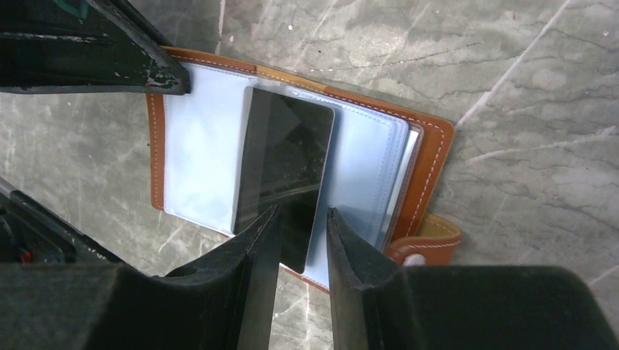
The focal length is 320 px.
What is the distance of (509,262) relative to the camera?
13.1cm

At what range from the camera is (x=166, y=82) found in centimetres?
16.0

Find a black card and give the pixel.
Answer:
[287,164]

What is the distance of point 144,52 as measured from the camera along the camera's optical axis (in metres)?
0.150

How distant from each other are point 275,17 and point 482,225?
5.32 inches

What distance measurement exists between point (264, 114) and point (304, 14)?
0.050 metres

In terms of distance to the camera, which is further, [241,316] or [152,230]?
[152,230]

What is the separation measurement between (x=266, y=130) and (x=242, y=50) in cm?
4.7

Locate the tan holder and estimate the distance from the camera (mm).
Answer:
[433,156], 129 mm

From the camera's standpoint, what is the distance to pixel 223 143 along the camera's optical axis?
0.173m

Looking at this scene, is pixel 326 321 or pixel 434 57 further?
pixel 326 321

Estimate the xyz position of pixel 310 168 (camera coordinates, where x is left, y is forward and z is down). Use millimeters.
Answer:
(2, 151, -2)

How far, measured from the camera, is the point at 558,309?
3.0 centimetres

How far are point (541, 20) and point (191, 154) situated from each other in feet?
0.572

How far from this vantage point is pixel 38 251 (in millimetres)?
316

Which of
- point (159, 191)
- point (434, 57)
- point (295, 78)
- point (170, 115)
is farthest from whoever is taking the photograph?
point (159, 191)

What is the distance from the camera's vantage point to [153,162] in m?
0.199

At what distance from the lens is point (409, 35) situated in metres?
0.129

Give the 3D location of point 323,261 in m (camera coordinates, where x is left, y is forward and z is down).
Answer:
(-0.004, 0.163, 0.045)
